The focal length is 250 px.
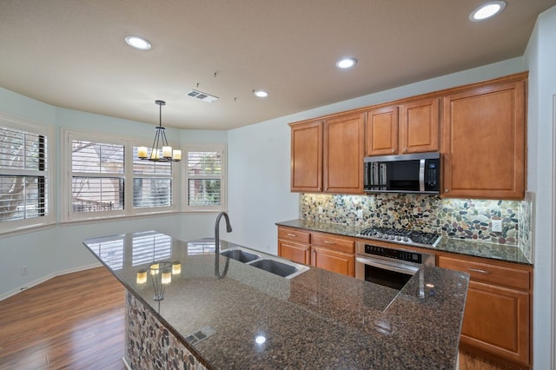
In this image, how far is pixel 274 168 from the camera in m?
4.54

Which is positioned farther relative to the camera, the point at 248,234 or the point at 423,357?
the point at 248,234

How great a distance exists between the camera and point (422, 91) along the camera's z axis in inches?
113

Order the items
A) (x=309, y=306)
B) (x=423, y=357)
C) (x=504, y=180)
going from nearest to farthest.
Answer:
(x=423, y=357), (x=309, y=306), (x=504, y=180)

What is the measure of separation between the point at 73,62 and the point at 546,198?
413cm

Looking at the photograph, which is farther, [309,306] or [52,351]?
[52,351]

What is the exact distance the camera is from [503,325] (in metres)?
1.96

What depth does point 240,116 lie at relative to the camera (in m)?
4.41

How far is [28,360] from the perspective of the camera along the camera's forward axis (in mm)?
2145

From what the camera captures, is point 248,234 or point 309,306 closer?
point 309,306

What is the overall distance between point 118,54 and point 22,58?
0.99 m

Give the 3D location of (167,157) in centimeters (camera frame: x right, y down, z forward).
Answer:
(-158, -39, 355)

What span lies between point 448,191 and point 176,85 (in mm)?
3194

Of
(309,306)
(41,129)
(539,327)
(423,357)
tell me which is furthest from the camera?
(41,129)

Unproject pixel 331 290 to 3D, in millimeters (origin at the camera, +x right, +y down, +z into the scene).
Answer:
(268, 530, 1255)

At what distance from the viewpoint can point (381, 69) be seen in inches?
101

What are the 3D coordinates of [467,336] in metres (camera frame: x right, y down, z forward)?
(1.62, 1.29, 2.12)

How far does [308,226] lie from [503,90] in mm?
2415

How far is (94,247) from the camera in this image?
6.51ft

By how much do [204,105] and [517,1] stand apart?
3427mm

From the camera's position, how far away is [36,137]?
146 inches

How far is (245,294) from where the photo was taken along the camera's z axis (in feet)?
3.78

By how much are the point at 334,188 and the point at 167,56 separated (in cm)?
238
